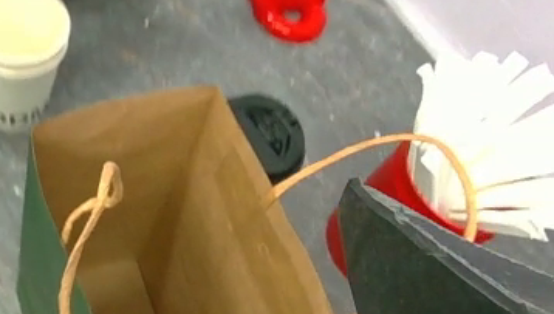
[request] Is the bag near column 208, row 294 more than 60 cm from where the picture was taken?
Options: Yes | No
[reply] No
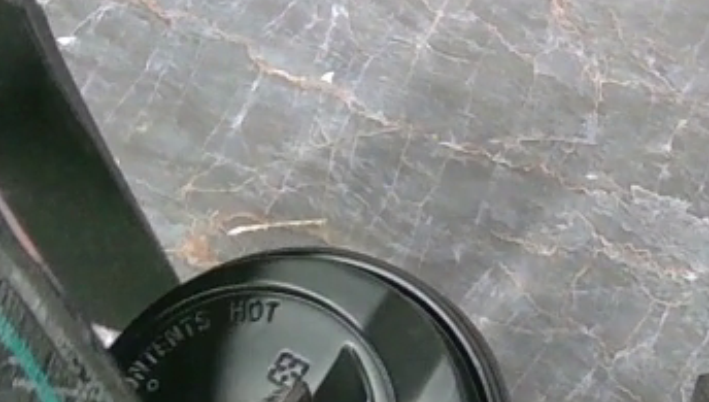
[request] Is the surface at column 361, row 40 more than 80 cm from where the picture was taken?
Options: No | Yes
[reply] No
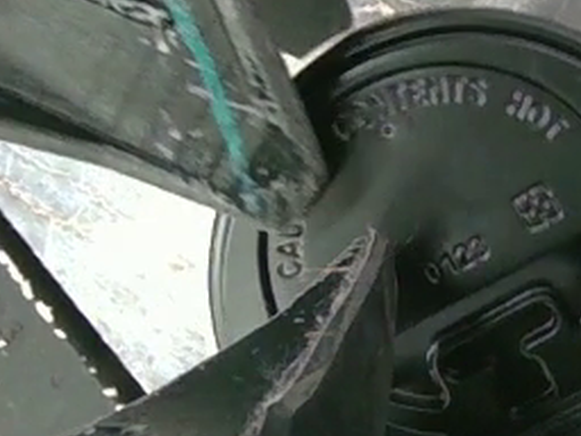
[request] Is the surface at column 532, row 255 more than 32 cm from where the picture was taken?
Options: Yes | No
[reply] No
